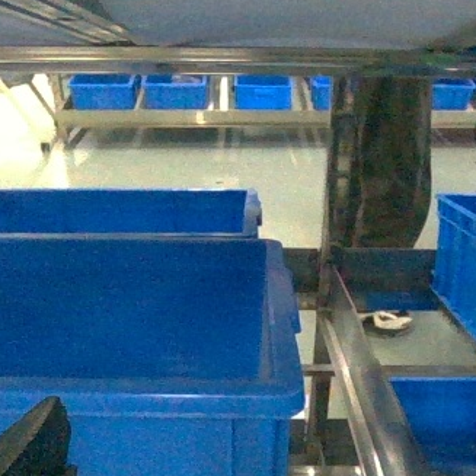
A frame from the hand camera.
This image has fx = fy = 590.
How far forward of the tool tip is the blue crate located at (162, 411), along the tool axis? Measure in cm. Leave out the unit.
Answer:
16.5
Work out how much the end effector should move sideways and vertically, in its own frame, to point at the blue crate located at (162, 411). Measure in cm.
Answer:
6.3 to the left and 15.0 down
